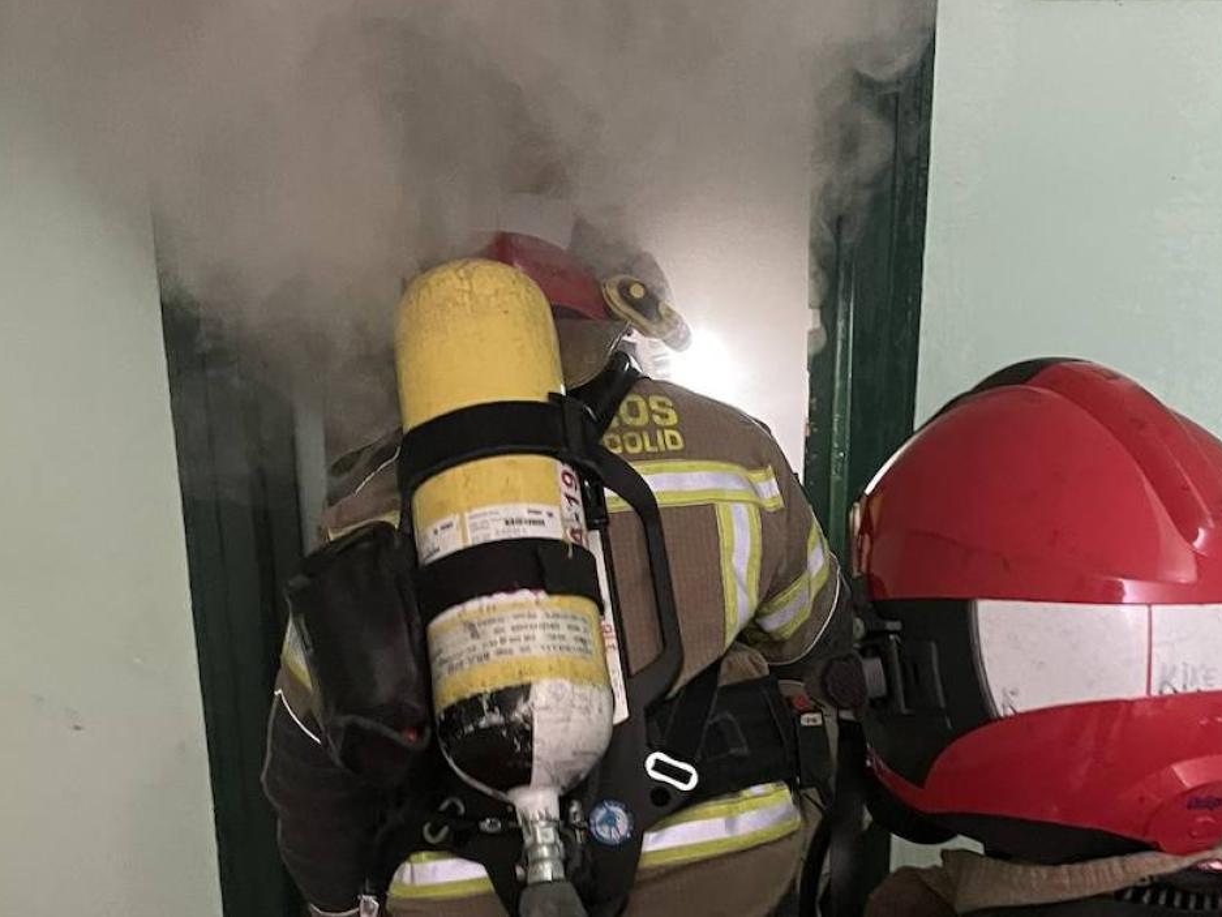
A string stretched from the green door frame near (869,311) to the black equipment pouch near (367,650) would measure 0.91 m.
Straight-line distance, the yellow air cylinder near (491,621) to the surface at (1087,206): 1.06 m.
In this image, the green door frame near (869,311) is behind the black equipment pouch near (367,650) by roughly 0.68 m.
